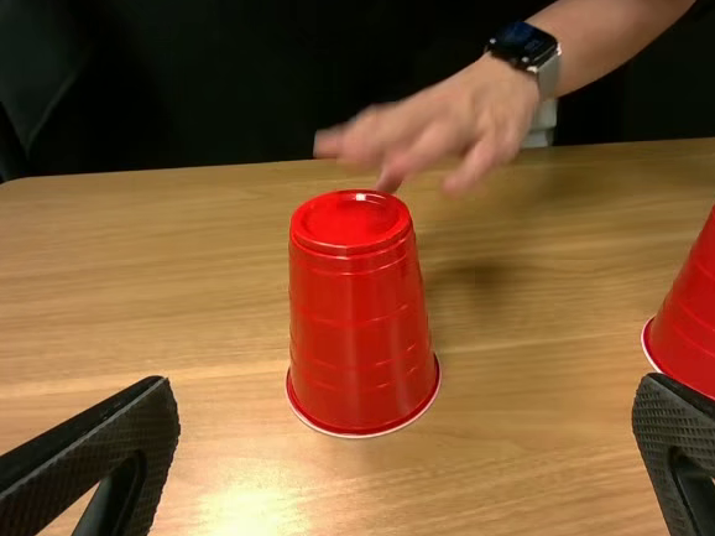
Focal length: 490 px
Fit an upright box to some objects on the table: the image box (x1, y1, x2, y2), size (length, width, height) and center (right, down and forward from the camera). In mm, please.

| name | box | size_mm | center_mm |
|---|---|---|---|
| red plastic cup | [287, 189, 440, 437] | [73, 73, 110] | [-1, 29, 267] |

